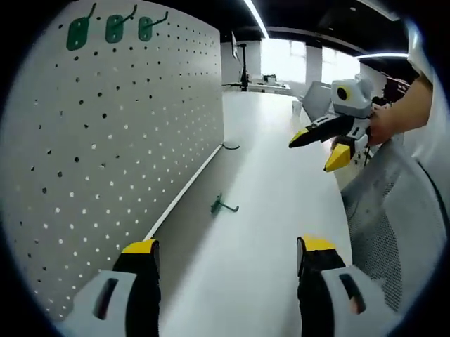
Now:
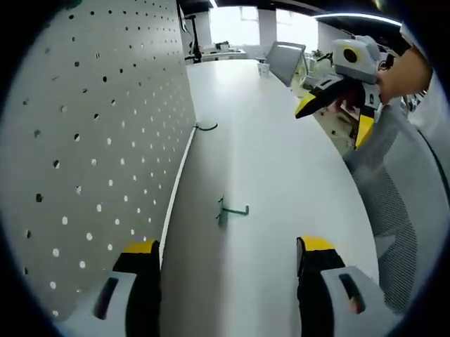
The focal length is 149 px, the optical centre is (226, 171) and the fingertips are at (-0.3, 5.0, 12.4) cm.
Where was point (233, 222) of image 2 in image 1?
[223, 214]
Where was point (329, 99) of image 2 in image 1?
[323, 134]
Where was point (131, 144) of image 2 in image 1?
[158, 143]
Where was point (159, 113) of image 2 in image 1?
[191, 125]
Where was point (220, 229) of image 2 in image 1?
[211, 215]
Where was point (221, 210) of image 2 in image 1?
[217, 202]
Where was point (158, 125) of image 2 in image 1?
[189, 133]
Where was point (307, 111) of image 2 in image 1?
[300, 143]
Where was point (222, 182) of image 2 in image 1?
[226, 186]
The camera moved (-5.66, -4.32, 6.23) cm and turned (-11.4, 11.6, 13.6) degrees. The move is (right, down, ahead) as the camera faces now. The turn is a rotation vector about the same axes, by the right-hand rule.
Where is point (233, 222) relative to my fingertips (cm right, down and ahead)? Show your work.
Match in image 1: (223, 214)
Lens distortion: small
Without the rotation = (223, 214) rotated by (11.4, -11.6, -13.6) degrees = (200, 187)
Shift in y = 187 − 222 = -35 px
Pixels from centre = 187 − 171 = 16 px
Depth = (focal length × move down − pixels from centre × move ahead) / shift = (149 × (-4.32) − 16 × 6.23) / (-35) = (-643.68 − 99.68) / (-35) = -743.36 / (-35) = 21.2 cm
Right of the camera ≈ 1.0 cm
Down from the camera ≈ 7.7 cm
From the fingertips = (right, down, depth) − fingertips = (1.0, 7.7, 21.2) − (-0.3, 5.0, 12.4) = (1.3, 2.7, 8.8) cm
If I closed now, would that point be between the fingertips? no
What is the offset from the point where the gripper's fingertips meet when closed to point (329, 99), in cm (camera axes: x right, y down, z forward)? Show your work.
Match in image 1: (323, 134)
Lens distortion: too large to triangulate
Depth by eye ≈ 16.9 cm
Right of the camera ≈ 15.8 cm
Down from the camera ≈ -11.2 cm
From the fingertips = (right, down, depth) − fingertips = (15.8, -11.2, 16.9) − (-0.3, 5.0, 12.4) = (16.1, -16.2, 4.5) cm
If I closed now, would that point be between the fingertips? no
